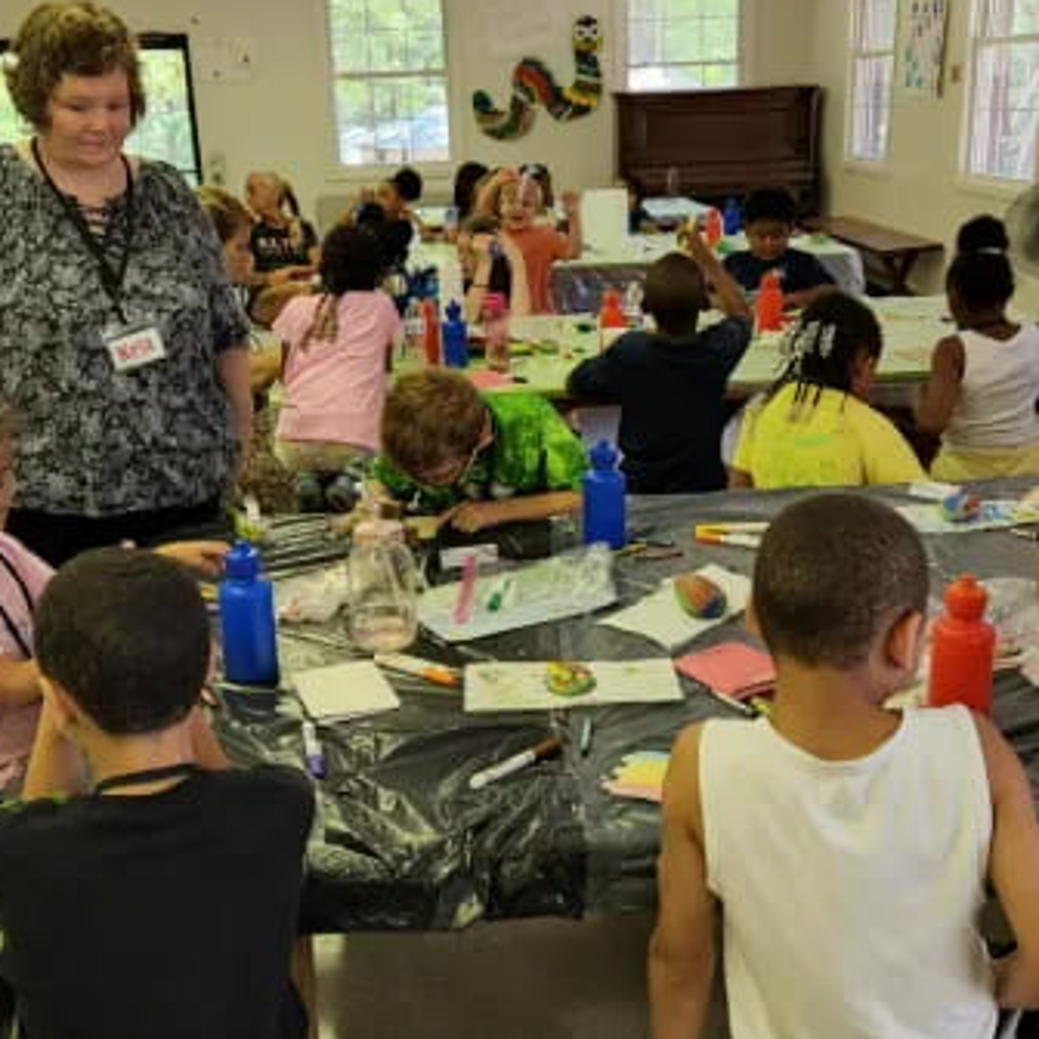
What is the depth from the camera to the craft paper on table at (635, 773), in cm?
148.4
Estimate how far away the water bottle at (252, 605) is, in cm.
173.8
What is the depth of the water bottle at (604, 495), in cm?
215.0
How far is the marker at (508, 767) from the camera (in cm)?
152.1
